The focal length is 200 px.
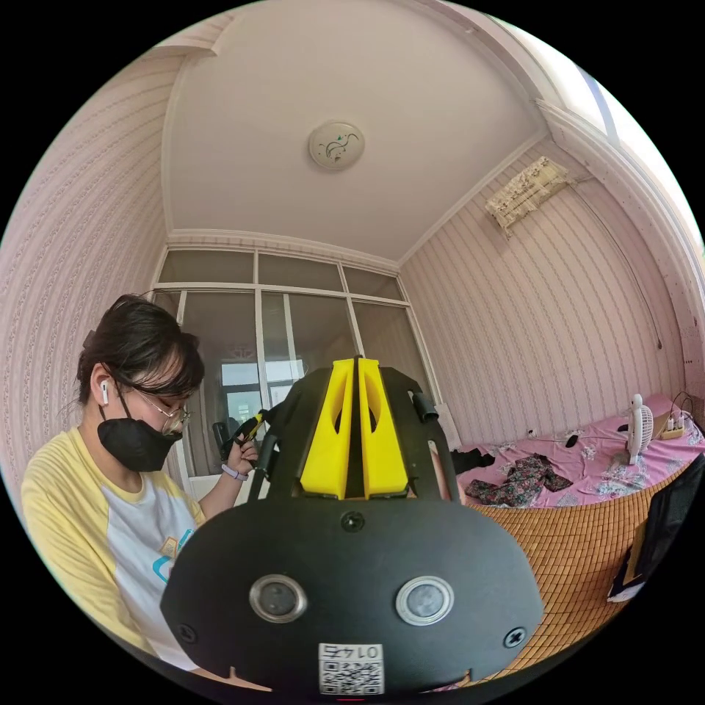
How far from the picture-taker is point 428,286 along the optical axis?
2.344m

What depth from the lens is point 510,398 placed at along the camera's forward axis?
1594 millimetres

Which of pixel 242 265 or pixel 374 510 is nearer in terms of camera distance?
pixel 374 510

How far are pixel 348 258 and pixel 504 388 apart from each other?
2235 mm

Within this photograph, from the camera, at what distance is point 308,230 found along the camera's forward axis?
1920mm

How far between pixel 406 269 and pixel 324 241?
3.824 ft

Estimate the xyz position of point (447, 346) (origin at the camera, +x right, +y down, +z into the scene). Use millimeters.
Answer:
(1057, -136, 2158)

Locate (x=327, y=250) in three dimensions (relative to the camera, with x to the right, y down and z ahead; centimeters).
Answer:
(-29.6, -124.7, 218.4)

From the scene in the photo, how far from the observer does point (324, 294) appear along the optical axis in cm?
200.8

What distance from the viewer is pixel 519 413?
59.22 inches

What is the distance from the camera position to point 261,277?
5.821 feet

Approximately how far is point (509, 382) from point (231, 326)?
2545 mm

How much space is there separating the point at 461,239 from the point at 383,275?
1111mm

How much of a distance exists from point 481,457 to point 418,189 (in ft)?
8.390

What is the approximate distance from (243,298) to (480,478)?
2.389m

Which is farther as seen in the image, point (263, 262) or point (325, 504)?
point (263, 262)

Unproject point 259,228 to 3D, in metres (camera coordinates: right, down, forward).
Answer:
(-0.963, -1.328, 1.735)

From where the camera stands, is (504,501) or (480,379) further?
(480,379)

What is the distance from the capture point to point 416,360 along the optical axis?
97.36 inches

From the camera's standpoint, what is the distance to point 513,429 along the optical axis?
1.532 metres

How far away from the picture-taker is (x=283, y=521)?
0.139ft

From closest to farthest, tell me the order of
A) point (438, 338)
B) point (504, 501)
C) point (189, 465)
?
point (504, 501) < point (189, 465) < point (438, 338)

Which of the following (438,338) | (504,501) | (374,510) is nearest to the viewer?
(374,510)
